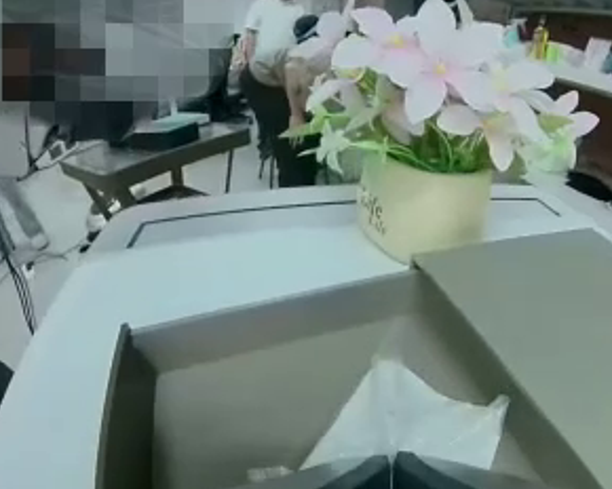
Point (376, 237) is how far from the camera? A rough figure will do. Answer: 0.27m
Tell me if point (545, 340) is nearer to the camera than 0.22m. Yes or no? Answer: Yes
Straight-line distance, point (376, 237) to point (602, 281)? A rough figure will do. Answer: 0.18m
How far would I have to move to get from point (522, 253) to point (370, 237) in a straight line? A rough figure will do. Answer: 0.13m
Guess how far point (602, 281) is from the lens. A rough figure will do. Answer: 0.14m
